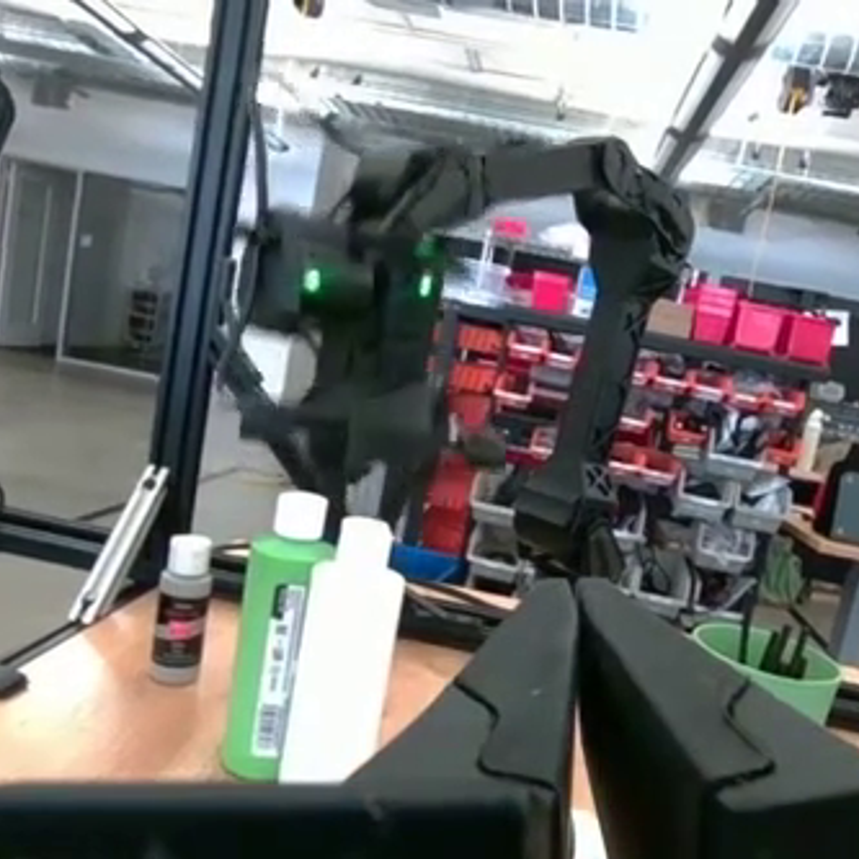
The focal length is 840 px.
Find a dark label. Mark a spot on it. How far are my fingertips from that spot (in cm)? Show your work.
Where the fingertips would meet: pixel (569, 612), depth ≈ 10.9 cm
Dark label: pixel (179, 630), depth ≈ 56.3 cm
Ahead = object depth - fingertip depth = 56.3 - 10.9 = 45.4 cm
Right of the fingertips ≈ -21.9 cm
Down from the fingertips ≈ 9.0 cm
Total distance = √(ahead² + right² + down²) = √(45.4² + (-21.9)² + 9.0²) = 51.2 cm
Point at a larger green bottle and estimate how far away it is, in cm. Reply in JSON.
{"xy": [287, 550], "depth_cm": 47.7}
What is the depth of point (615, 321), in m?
0.70
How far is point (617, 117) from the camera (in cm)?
421.3
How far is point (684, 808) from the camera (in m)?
0.06
